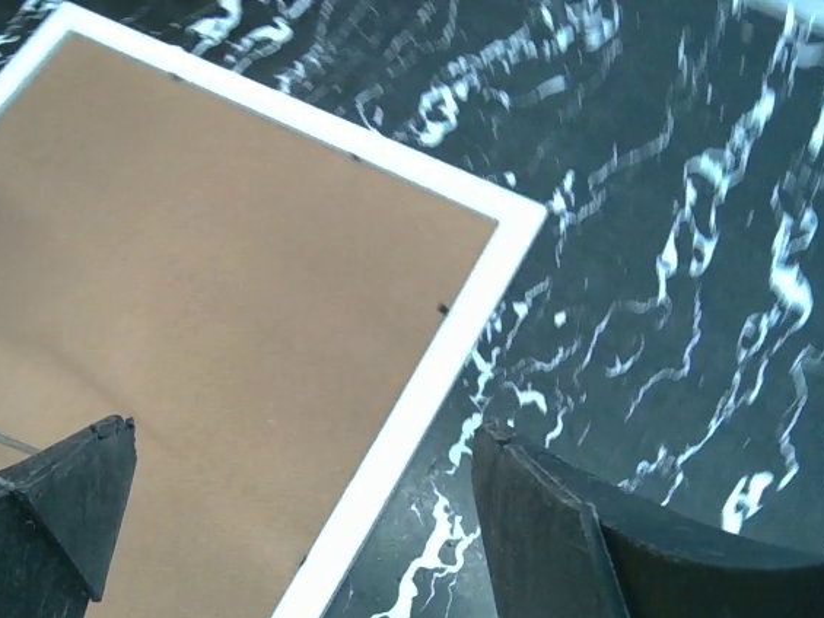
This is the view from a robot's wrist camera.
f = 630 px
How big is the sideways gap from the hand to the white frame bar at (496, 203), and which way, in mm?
98 millimetres right

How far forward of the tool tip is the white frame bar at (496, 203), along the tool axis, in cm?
19.7 centimetres

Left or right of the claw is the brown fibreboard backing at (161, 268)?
left

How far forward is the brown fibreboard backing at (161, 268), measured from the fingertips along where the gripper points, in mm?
179 millimetres

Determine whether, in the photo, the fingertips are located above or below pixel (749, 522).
above

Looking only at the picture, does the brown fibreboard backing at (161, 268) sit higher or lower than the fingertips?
higher

